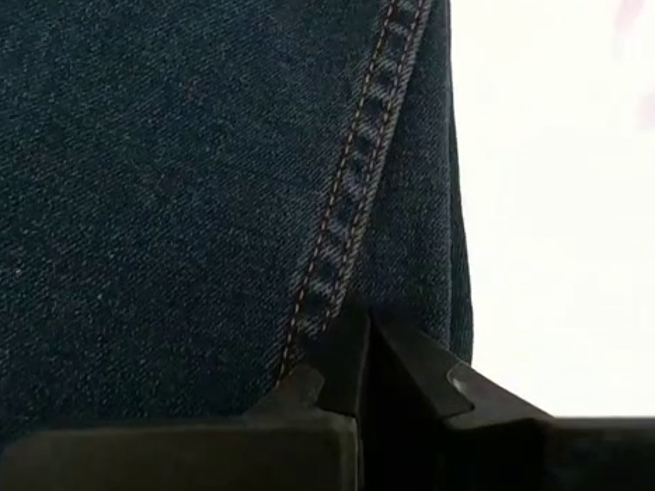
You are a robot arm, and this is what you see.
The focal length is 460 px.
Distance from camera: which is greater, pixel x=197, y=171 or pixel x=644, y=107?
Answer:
Pixel x=644, y=107.
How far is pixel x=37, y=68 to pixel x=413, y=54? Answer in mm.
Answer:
89mm.
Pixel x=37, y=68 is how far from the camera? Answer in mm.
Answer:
97mm.
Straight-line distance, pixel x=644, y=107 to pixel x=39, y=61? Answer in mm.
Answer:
201mm.
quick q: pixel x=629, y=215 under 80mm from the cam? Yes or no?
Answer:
No.
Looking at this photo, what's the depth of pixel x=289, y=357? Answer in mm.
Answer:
98mm.
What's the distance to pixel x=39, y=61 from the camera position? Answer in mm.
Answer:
97mm.
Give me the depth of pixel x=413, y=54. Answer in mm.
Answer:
119mm.
